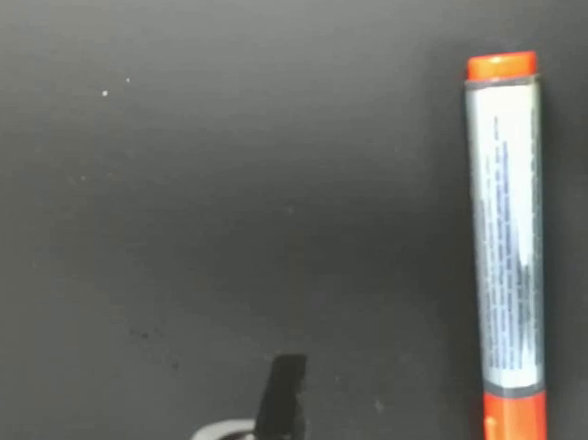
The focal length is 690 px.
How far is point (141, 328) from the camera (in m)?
0.215
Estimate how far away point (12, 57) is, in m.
0.191
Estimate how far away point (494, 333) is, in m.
0.193
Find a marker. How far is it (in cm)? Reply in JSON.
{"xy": [502, 74], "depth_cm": 16.8}
